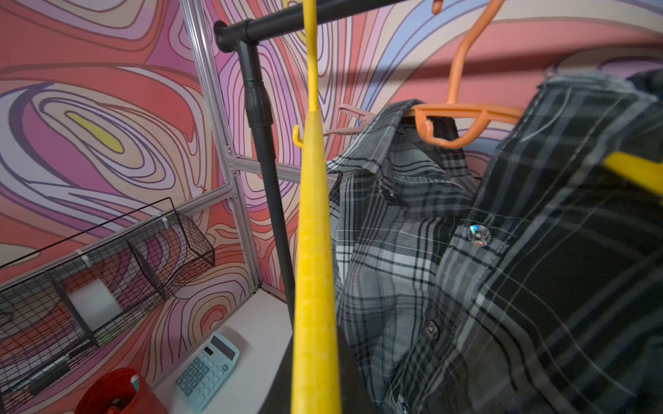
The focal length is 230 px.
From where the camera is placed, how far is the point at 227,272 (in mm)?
803

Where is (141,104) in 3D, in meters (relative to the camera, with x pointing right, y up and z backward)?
(-0.398, 0.212, -0.514)

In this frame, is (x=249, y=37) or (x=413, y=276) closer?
(x=413, y=276)

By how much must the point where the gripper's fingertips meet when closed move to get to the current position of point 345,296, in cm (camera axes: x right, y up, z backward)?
(1.9, -3.1, -13.4)

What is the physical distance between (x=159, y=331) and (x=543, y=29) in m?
0.97

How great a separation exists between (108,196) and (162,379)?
0.52 m

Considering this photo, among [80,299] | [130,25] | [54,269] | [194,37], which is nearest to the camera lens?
[80,299]

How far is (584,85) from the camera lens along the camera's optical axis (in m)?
0.09

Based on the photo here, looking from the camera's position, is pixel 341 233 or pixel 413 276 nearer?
pixel 413 276

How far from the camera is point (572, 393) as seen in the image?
0.09 meters

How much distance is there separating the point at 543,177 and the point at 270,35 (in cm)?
25.8

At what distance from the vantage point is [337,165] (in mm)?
207

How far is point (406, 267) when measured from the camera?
0.612ft

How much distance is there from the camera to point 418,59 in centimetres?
36.9

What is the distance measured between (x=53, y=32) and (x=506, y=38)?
0.71 m

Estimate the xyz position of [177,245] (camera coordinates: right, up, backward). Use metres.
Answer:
(-0.387, -0.098, -0.628)

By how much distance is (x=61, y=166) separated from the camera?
0.43 metres

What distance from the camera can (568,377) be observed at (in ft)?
0.28

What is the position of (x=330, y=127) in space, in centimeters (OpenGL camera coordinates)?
(2.1, 16.1, -50.6)

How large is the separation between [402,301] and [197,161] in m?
0.63

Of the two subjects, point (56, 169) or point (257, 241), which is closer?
point (56, 169)

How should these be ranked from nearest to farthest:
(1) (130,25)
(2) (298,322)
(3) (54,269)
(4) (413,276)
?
(2) (298,322)
(4) (413,276)
(3) (54,269)
(1) (130,25)

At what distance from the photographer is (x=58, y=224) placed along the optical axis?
1.466 feet

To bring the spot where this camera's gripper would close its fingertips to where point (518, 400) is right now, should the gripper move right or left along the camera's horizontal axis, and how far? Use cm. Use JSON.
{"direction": "right", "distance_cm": 4.8}

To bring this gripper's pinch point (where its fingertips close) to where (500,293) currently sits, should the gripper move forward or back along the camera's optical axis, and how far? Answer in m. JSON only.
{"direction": "forward", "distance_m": 0.026}

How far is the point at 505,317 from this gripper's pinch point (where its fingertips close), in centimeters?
8.8

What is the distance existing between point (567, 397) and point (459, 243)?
0.08 m
